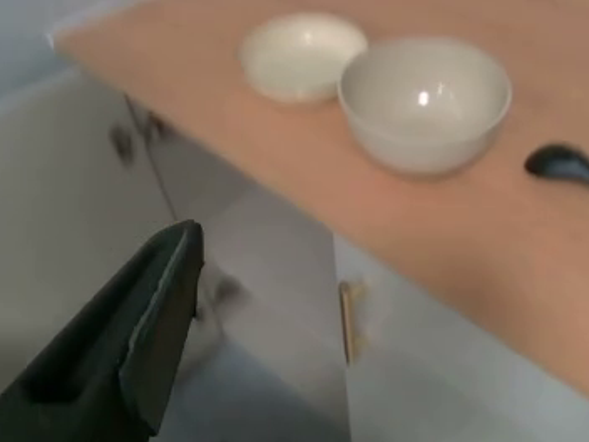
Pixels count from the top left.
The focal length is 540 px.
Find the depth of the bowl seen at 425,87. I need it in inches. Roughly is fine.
20 inches

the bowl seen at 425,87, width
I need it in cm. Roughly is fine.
14 centimeters

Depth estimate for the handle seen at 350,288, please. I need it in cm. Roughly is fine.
55 centimeters

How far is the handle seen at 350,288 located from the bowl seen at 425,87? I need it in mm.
210 millimeters

